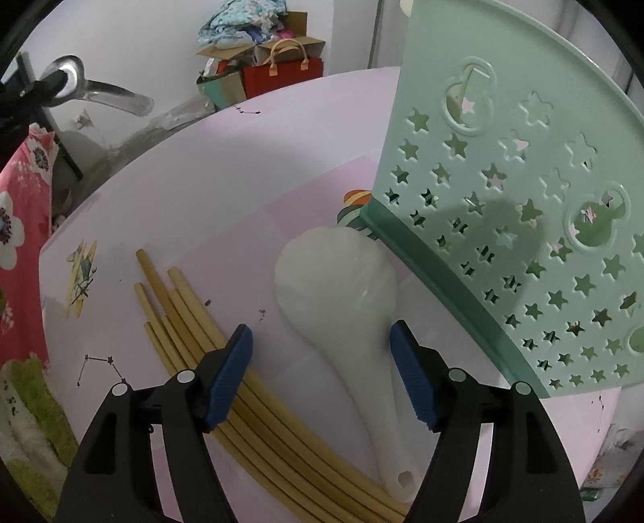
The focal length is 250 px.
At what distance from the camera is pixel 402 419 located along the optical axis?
0.342ft

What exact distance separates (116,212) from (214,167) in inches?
3.79

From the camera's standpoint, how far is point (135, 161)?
184mm

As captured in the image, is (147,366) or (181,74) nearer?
(147,366)

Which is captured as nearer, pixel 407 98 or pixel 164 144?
pixel 407 98

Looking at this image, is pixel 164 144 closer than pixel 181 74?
Yes

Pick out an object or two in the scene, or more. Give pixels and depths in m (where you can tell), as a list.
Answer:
- green perforated utensil basket (523,201): 0.061 m
- pink floral cloth (24,225)
- white rice paddle (342,298): 0.123 m
- table (226,193): 0.162 m

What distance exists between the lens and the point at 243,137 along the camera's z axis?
192mm

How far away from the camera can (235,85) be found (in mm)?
846

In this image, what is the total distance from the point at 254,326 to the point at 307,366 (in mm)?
35

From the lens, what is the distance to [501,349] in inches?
4.19

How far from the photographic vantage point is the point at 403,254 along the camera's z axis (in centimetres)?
14.0

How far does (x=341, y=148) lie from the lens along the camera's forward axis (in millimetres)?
187

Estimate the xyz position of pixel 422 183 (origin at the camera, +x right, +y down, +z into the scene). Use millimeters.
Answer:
(46, -37, 100)

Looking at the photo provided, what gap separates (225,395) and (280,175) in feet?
0.484

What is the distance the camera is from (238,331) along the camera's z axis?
0.103 m

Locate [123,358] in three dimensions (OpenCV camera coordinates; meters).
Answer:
(-0.120, 0.057, 0.108)

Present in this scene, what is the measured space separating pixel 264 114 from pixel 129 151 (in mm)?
1235
